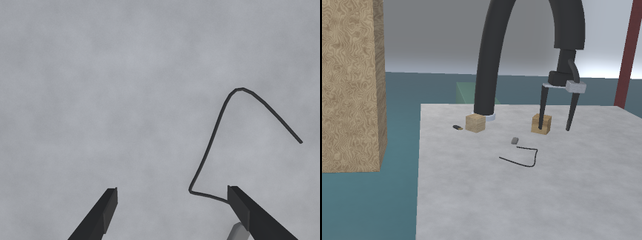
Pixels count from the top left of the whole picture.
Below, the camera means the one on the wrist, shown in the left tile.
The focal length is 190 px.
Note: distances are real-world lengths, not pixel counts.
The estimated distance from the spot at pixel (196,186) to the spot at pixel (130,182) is seven centimetres.
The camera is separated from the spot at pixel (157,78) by twenty centimetres.
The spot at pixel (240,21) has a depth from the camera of nineteen centimetres.
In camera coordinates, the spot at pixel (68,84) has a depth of nineteen centimetres.
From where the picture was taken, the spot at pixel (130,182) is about twenty-one centimetres away.
